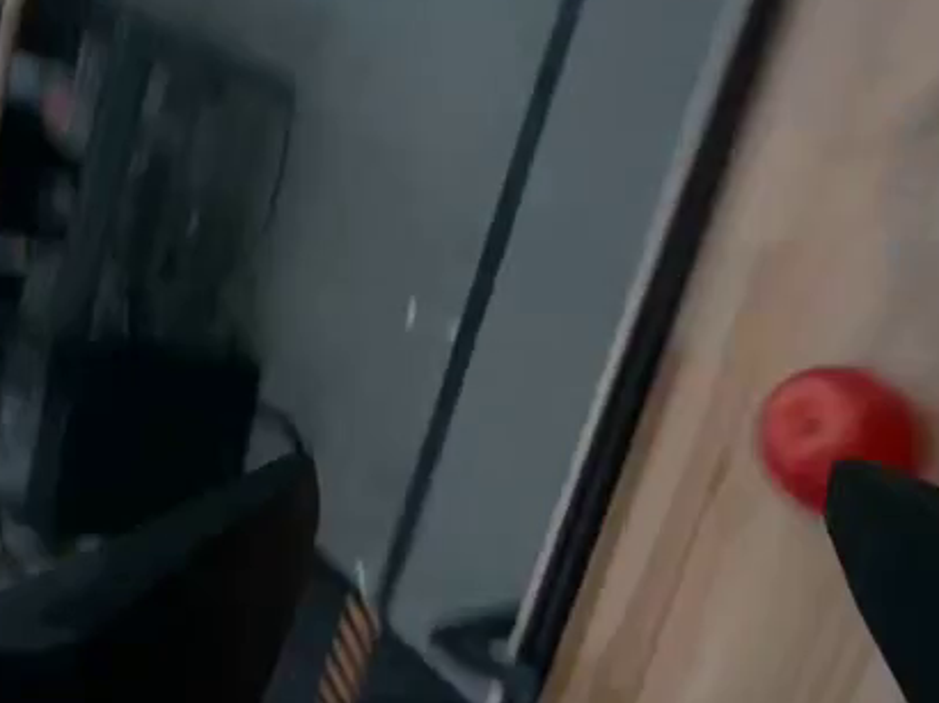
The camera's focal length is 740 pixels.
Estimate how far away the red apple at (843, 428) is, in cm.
35.6
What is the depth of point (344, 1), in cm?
256.9
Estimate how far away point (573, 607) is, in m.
0.521
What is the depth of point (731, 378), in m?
0.463
